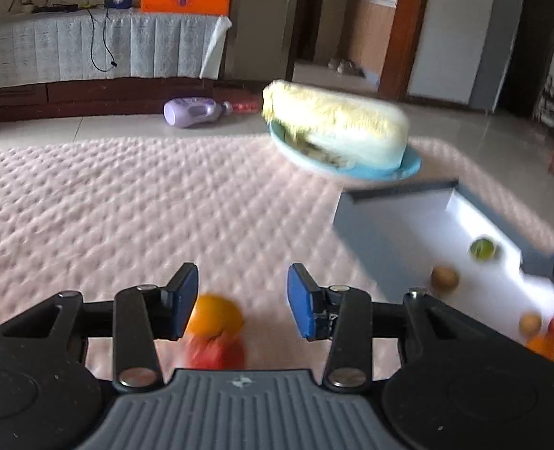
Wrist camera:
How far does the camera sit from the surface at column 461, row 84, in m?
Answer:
About 2.63 m
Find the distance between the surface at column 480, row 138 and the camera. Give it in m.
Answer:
About 2.34 m
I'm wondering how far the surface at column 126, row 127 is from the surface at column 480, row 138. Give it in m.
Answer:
About 2.42 m
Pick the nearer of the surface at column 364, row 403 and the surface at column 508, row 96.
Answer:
The surface at column 364, row 403
